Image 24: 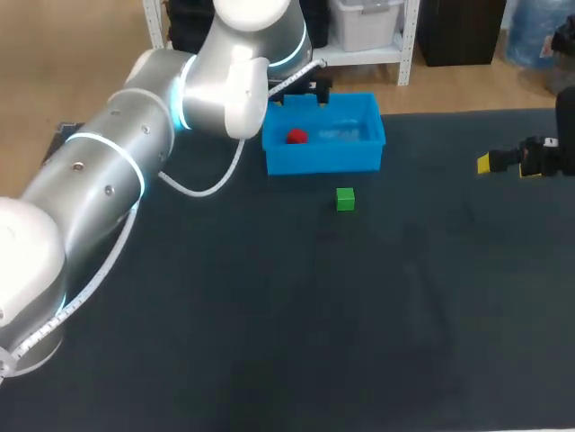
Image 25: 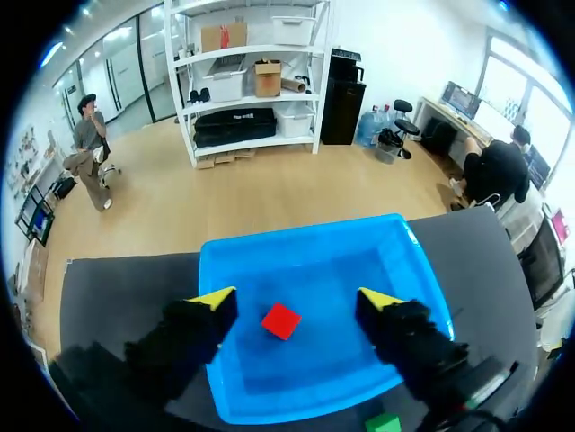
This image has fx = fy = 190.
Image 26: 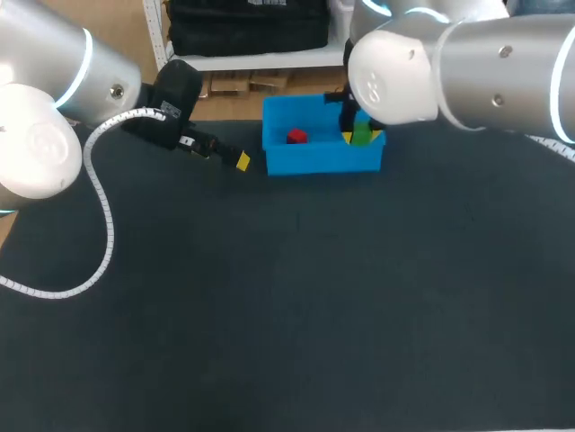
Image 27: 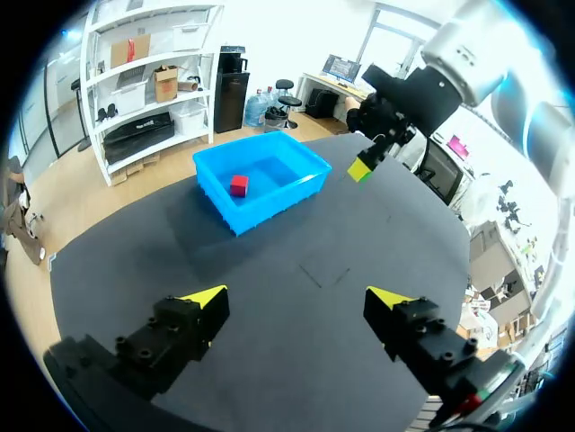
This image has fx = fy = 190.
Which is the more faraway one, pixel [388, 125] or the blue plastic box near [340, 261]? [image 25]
Farther: pixel [388, 125]
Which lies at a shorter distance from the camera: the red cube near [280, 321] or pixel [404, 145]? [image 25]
The red cube near [280, 321] is nearer the lens.
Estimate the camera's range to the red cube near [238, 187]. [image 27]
It's 33 cm away.
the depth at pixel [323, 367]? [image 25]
Estimated at 16 cm.
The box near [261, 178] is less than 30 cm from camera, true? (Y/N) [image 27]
N.
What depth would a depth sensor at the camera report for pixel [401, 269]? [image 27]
Depth: 34 cm.
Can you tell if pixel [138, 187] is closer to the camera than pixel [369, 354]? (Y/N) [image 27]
N.
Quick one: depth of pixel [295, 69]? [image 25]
132 cm, roughly.
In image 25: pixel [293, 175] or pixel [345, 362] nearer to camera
Pixel [345, 362] is closest.
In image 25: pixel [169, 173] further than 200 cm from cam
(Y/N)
N.
